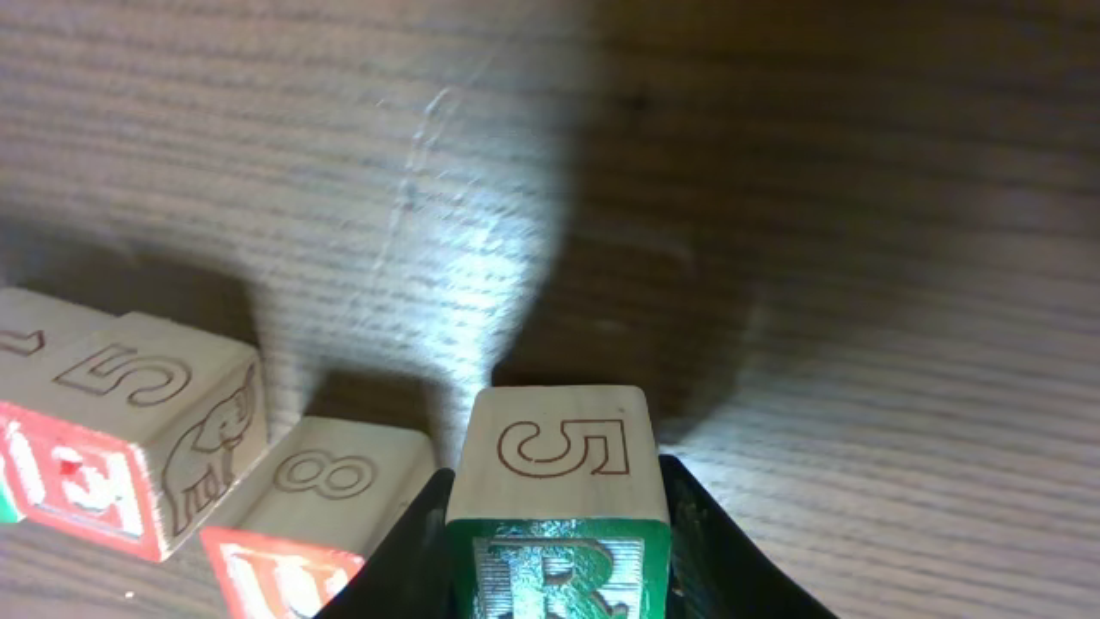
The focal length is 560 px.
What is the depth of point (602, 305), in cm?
9.3
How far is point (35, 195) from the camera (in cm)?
10.6
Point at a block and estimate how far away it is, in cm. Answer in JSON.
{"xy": [559, 533], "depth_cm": 7.7}
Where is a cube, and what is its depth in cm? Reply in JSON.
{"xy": [299, 525], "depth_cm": 9.2}
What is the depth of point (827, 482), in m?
0.100
